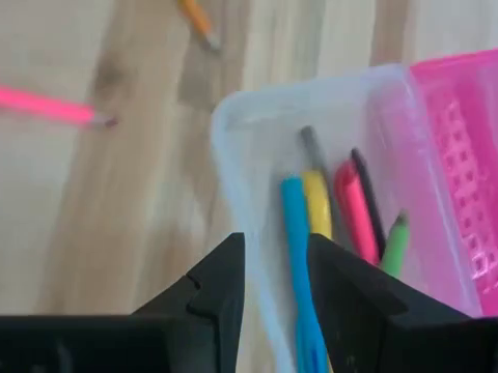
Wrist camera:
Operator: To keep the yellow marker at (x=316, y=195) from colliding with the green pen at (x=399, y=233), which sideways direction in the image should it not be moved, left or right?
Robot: Right
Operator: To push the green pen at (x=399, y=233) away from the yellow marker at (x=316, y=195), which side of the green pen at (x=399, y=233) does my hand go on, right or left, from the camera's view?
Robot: Left
